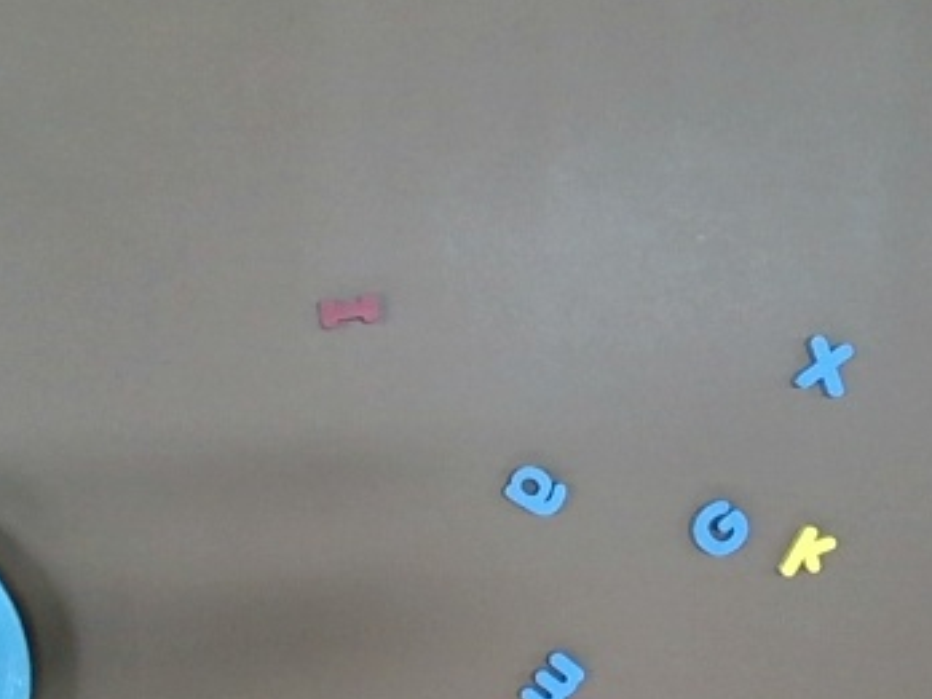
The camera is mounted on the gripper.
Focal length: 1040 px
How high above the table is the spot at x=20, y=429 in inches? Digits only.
0.0
